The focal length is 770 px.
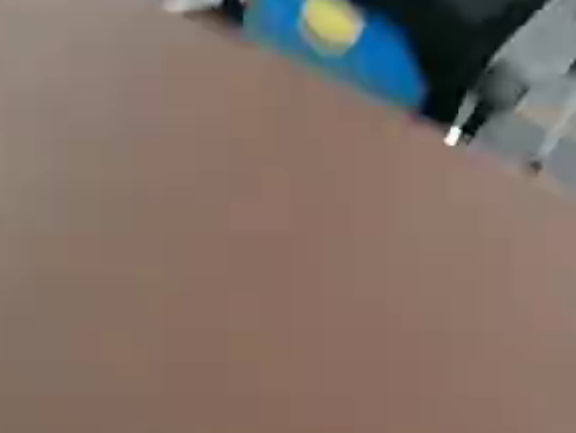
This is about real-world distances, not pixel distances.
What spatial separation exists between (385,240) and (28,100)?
0.310 metres

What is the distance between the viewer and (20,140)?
578mm

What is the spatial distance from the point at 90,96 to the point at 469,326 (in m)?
0.367

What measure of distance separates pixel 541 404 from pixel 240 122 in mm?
366

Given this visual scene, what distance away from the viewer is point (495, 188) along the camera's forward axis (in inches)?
34.09

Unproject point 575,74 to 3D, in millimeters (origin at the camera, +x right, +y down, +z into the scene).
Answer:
(1037, -515, 2720)

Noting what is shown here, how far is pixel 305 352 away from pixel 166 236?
13.1 cm

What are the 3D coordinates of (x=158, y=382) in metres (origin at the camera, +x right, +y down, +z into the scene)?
(-0.078, 0.102, 0.481)

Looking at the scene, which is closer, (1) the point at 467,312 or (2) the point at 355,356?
(2) the point at 355,356

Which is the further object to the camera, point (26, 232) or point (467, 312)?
point (467, 312)

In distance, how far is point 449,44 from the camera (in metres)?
1.634

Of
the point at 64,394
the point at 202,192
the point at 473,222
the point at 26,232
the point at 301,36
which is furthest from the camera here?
the point at 301,36

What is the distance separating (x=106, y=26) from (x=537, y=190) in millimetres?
516

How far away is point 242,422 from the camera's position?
485 millimetres

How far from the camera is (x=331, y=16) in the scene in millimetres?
1515

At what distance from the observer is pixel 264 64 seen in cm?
82.0

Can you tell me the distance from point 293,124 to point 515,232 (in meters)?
0.265

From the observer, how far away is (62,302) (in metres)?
0.494

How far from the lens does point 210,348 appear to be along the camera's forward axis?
0.517m

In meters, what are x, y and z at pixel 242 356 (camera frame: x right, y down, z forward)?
(-0.030, 0.095, 0.524)

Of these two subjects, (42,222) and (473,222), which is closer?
(42,222)

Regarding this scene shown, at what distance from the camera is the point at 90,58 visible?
2.257 feet

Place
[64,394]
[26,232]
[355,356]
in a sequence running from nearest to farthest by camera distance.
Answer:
[64,394] → [26,232] → [355,356]
